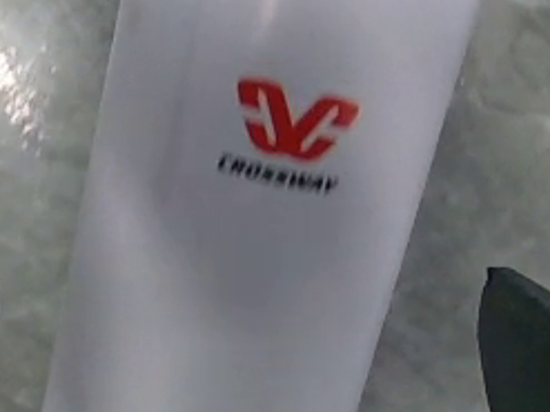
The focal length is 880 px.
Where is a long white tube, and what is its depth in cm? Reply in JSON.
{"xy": [299, 14], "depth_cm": 13.7}
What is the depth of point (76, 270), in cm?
16.6
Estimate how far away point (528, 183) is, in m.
0.218
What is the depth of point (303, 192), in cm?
14.7
